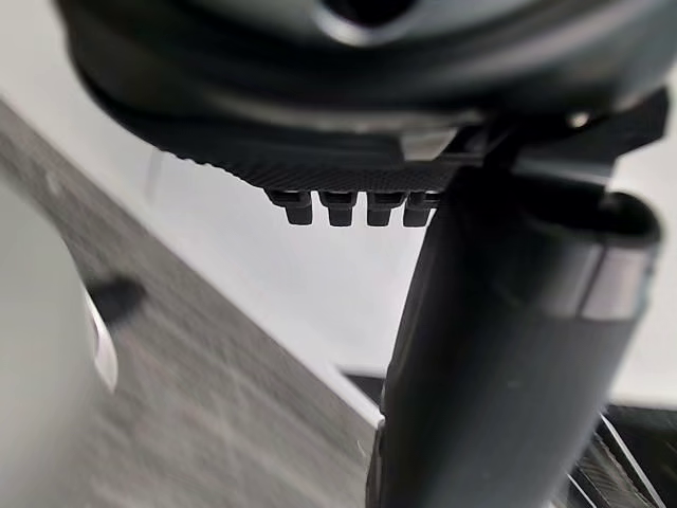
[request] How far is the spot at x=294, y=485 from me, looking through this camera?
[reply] ~67.0cm
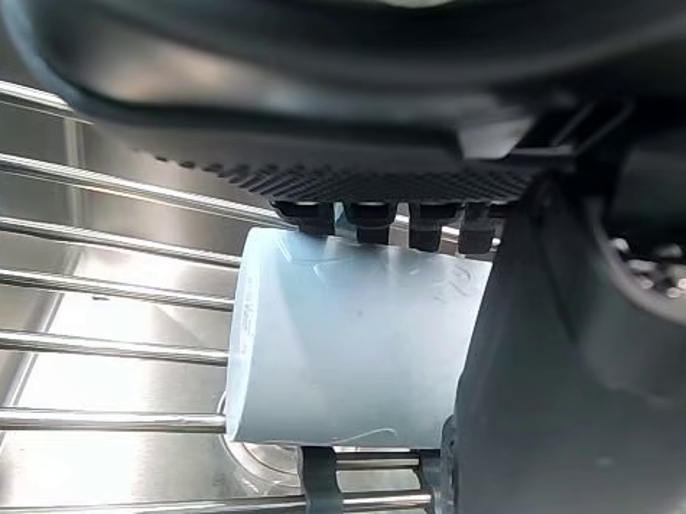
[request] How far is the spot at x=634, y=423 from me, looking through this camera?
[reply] ~4.8cm
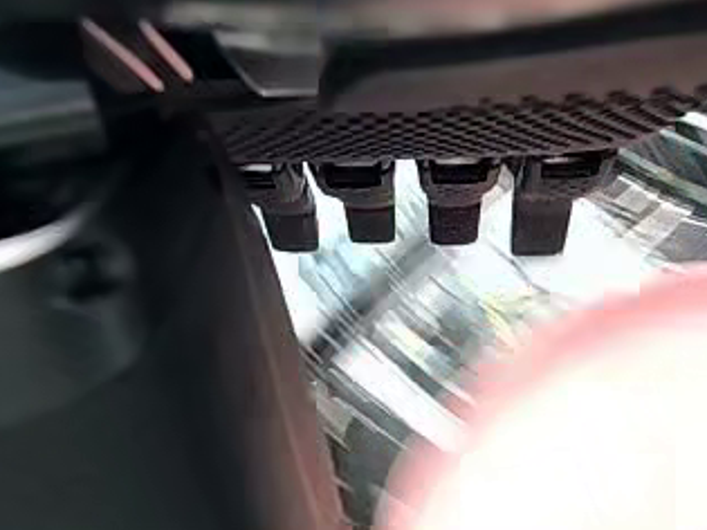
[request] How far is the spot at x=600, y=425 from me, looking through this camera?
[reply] ~23.3cm
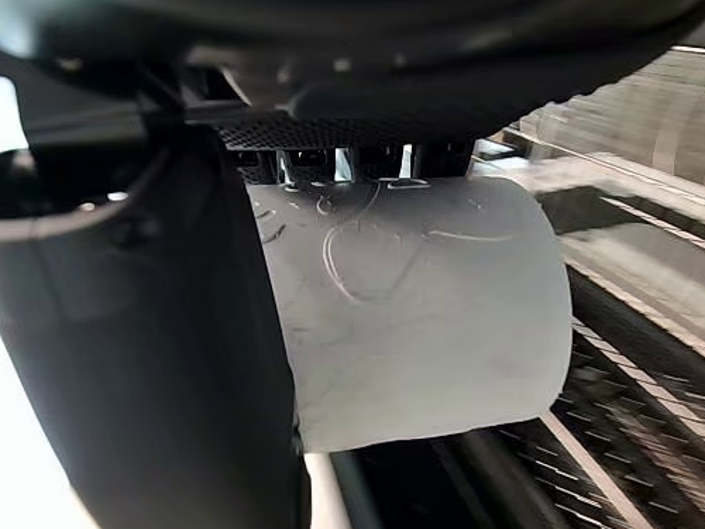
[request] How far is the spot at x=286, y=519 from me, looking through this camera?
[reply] ~7.1cm
